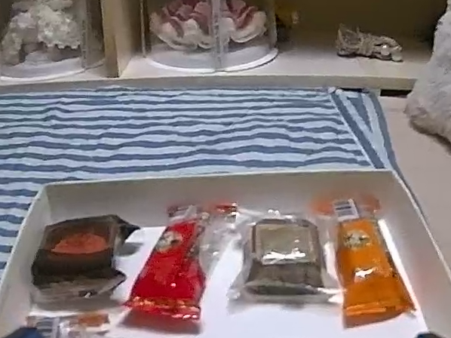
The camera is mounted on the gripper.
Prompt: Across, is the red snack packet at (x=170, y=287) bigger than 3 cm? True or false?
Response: true

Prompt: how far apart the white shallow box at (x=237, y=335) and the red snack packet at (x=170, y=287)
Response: approximately 6.0 cm

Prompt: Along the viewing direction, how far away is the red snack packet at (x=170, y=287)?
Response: approximately 40.7 cm

